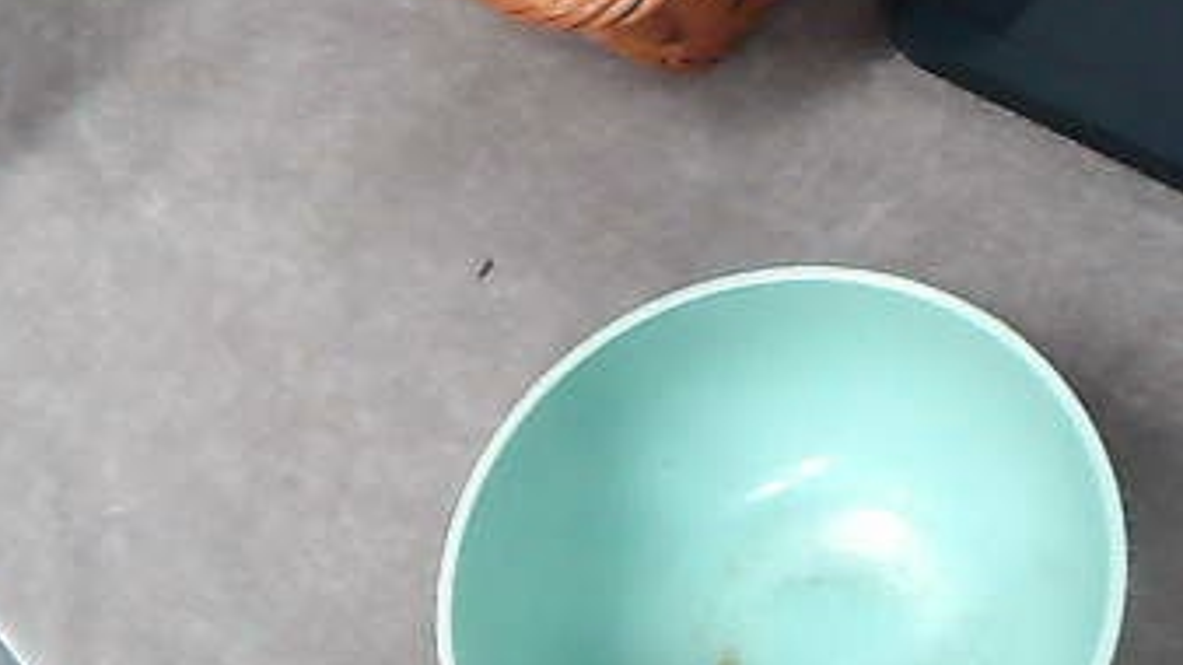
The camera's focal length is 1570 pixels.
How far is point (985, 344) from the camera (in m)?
0.291
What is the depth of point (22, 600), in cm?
40.8
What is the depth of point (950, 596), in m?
0.311
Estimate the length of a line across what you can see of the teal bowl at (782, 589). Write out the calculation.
Real size ≈ 12.0 cm
Edge pixels: (439, 591), (1125, 591)
Size in pixels = 1125 − 439 = 686 px
